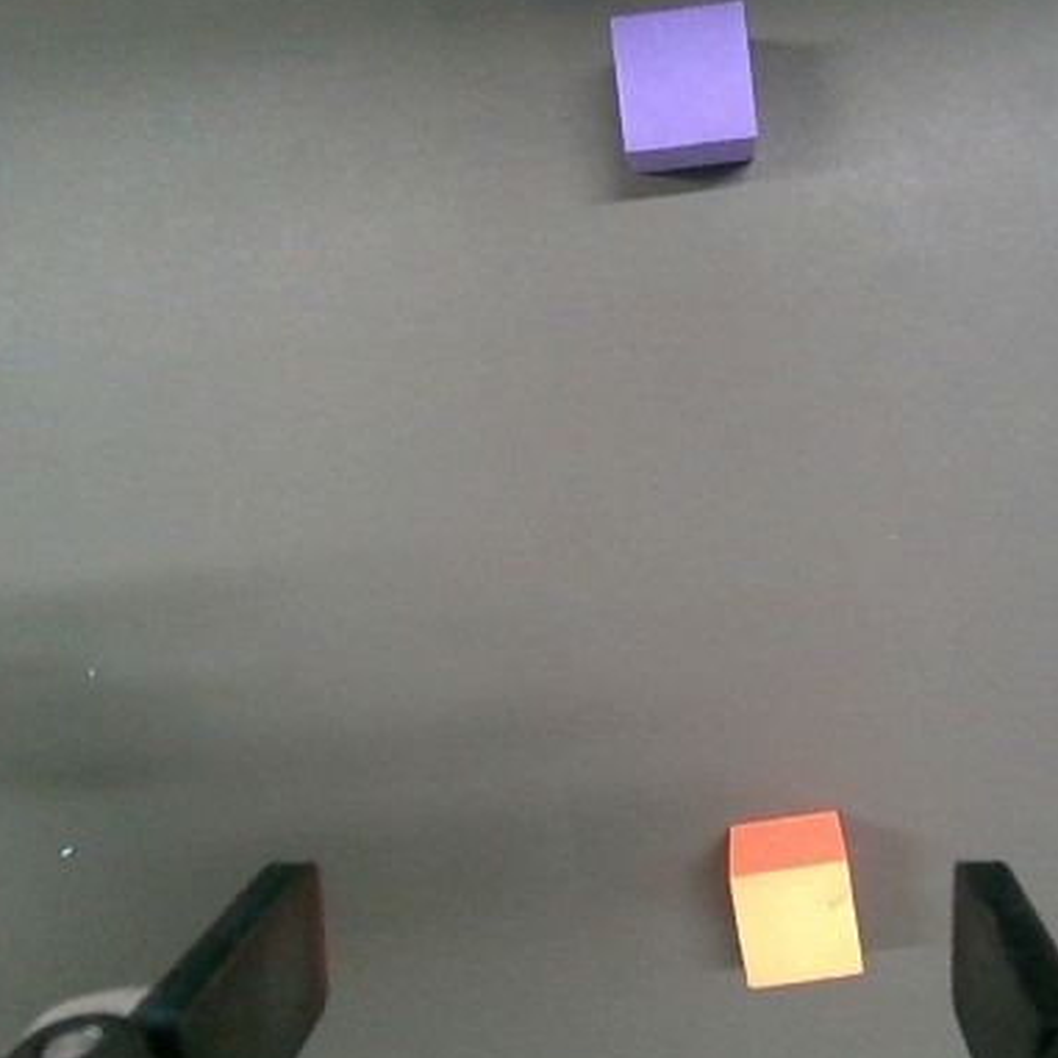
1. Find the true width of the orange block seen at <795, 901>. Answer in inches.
I'd say 2.5 inches.
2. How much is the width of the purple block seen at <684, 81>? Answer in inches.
2.4 inches or so.
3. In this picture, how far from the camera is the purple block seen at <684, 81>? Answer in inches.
The purple block seen at <684, 81> sits about 19.2 inches away.
